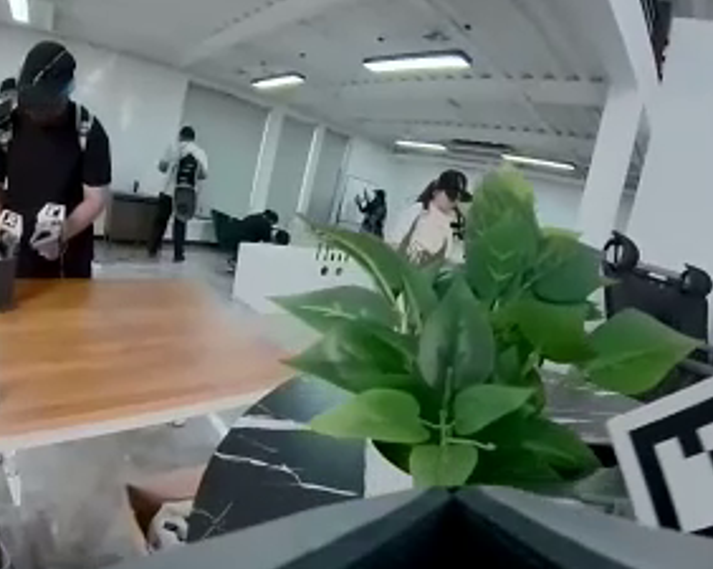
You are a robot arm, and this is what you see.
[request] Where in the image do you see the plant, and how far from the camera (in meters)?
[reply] 466,350, 0.21m
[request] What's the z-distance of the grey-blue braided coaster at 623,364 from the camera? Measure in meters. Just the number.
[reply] not in this picture
